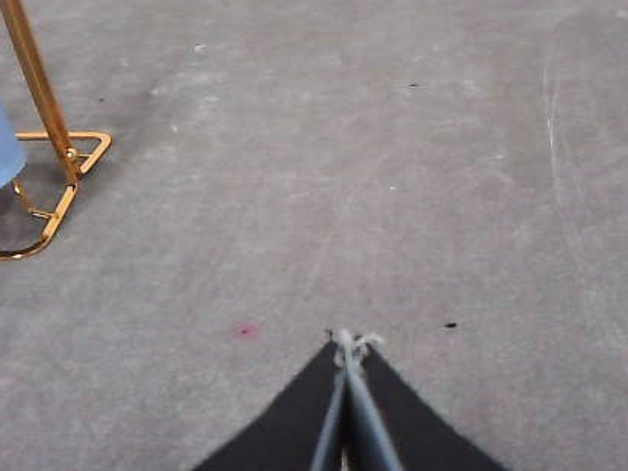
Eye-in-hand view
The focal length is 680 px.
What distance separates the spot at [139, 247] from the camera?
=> 34.9 cm.
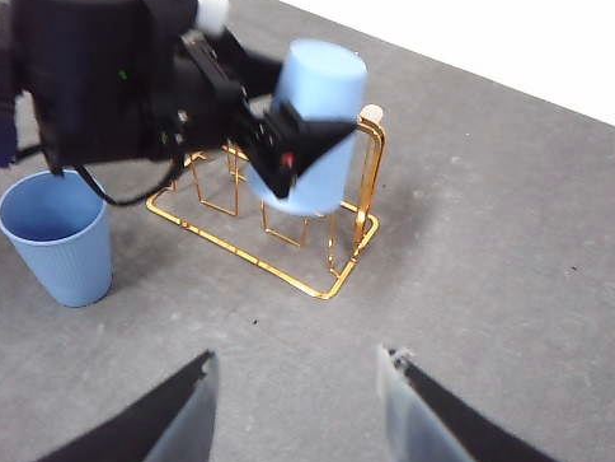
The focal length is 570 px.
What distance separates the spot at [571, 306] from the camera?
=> 57.6 cm.
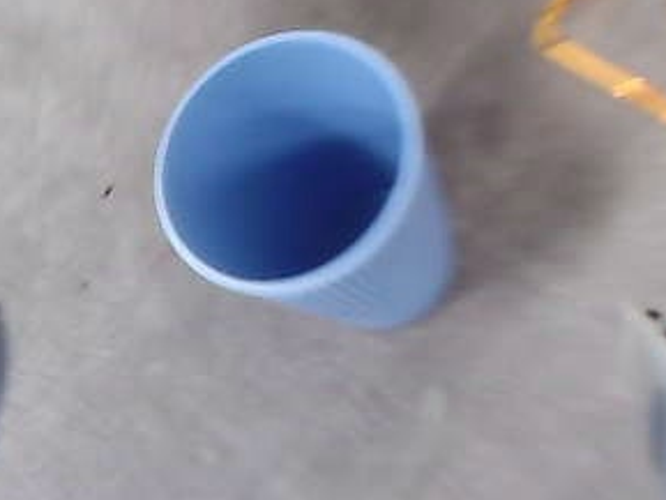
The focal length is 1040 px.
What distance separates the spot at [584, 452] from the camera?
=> 35.3 cm.
